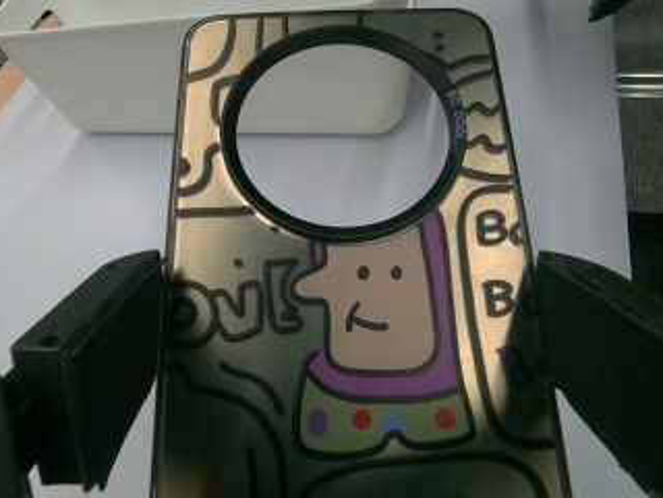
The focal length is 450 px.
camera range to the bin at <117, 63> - 274 mm
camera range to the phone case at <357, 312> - 86 mm
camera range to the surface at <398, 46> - 107 mm
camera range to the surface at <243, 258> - 88 mm
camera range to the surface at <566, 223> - 237 mm
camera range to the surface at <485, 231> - 92 mm
